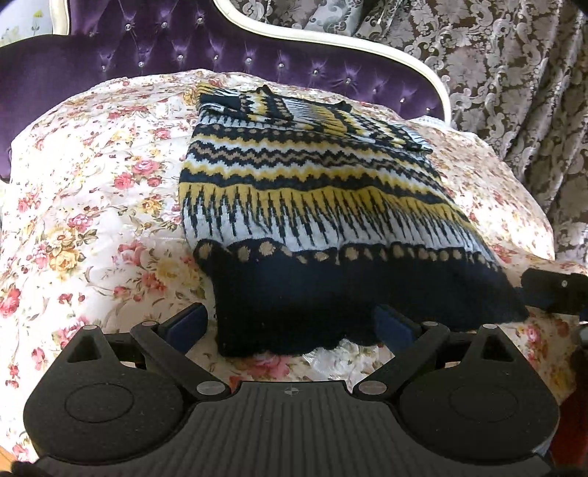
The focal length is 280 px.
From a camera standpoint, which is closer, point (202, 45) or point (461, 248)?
point (461, 248)

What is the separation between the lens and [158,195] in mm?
219

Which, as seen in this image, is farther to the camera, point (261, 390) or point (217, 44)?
point (217, 44)

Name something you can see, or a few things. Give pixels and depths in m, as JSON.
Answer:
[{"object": "knitted sweater", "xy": [305, 191], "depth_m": 0.260}, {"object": "floral bedspread", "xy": [92, 191], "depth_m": 0.200}, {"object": "purple tufted headboard", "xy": [147, 62], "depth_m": 0.528}]

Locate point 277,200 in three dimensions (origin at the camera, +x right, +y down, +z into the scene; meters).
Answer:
(-0.011, -0.039, 0.240)

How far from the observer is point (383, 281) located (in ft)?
0.628

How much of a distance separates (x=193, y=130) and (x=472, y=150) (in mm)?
797

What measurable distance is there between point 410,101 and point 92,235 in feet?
2.785

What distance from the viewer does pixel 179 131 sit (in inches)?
12.01

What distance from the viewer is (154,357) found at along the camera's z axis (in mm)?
71

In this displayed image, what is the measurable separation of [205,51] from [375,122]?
19.27 inches

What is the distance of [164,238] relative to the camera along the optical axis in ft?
0.593

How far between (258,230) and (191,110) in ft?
0.953

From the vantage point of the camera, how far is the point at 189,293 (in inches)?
5.94

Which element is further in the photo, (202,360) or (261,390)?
(202,360)

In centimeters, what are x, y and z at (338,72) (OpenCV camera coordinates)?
(13.4, -47.4, 64.1)

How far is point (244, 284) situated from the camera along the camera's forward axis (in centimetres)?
16.3

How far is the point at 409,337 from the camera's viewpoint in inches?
3.79
